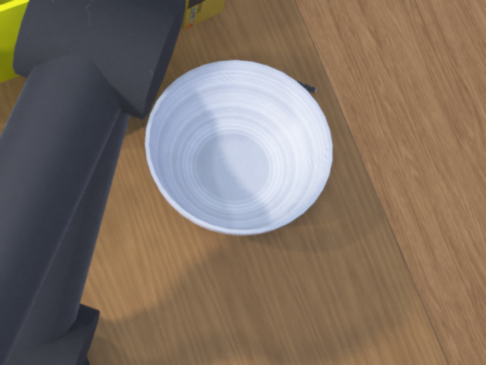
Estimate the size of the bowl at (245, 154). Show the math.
Real span ≈ 14.7 cm
Opposite edges: (173, 82), (303, 212)
Span in the image = √((303 − 173)² + (212 − 82)²) = 184 px
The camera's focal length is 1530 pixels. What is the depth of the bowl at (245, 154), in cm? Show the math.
Distance from the camera = focal length × real span ÷ span in the image = 1530 × 14.7 ÷ 184 = 122.2 cm
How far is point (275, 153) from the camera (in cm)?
124.9
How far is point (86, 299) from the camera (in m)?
1.188
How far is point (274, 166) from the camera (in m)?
1.245
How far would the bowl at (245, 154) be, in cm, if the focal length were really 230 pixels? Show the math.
Distance from the camera = focal length × real span ÷ span in the image = 230 × 14.7 ÷ 184 = 18.4 cm
